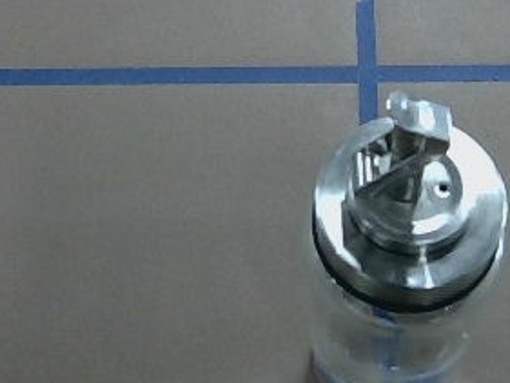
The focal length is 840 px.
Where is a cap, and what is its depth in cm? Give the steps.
Location: (409, 196)
Endpoints: (340, 284), (478, 145)
Span in pixels = sqrt((478 - 340)^2 + (284 - 145)^2) = 196 px
Actual span ≈ 5.4 cm
Depth = focal length * actual span / span in pixels = 840 * 5.4 / 196 = 23.1 cm
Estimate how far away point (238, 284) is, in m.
0.39
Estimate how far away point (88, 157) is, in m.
0.42
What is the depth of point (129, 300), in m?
0.38
